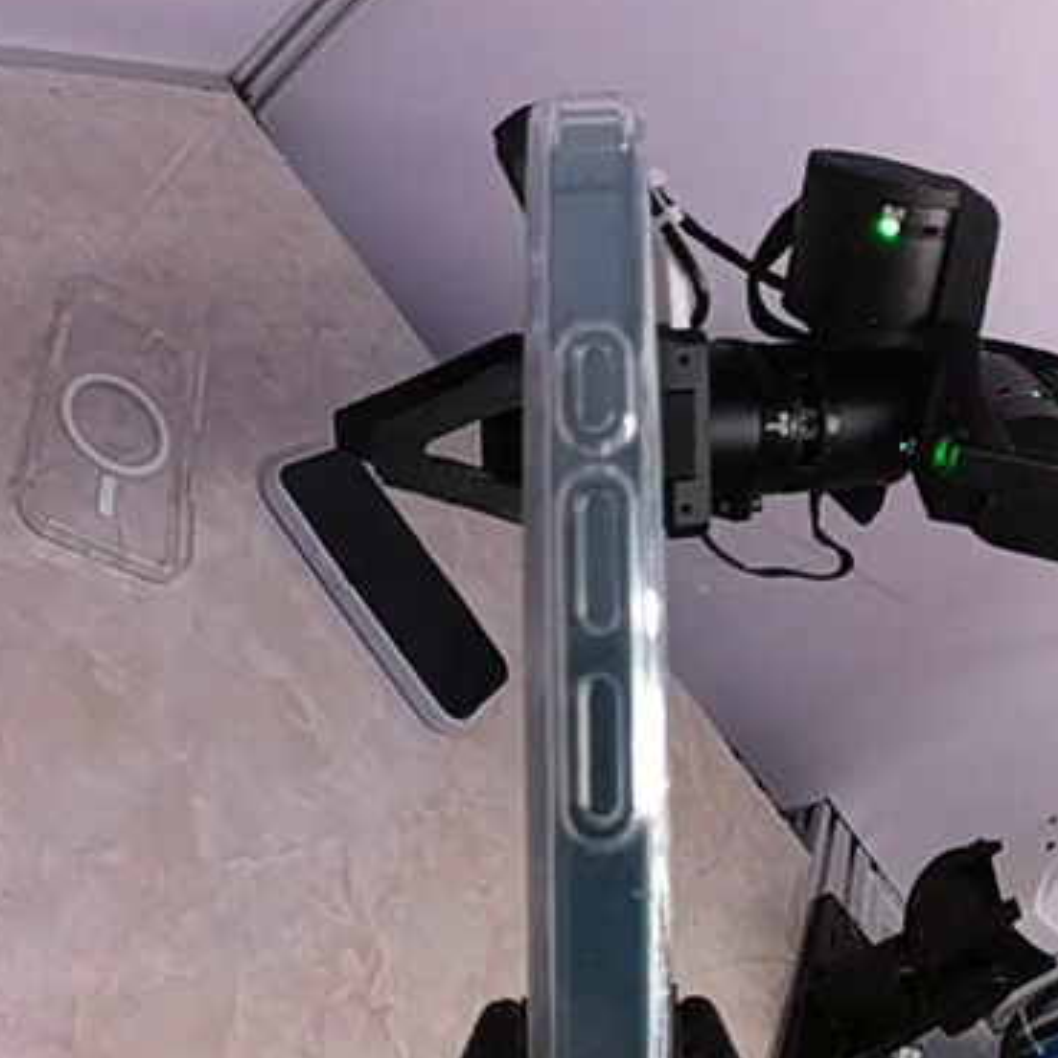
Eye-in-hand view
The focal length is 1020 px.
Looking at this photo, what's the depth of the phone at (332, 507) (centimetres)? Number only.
47.9

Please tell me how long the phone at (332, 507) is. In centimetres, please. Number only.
15.1

